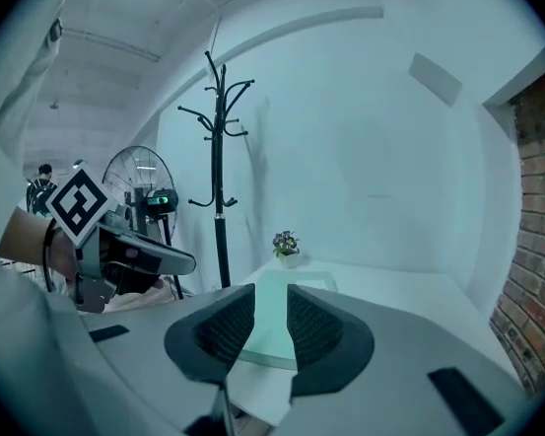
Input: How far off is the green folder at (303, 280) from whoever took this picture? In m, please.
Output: 0.445
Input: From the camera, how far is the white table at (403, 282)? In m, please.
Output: 0.402
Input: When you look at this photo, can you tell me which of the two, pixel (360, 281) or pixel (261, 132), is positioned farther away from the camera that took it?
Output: pixel (261, 132)
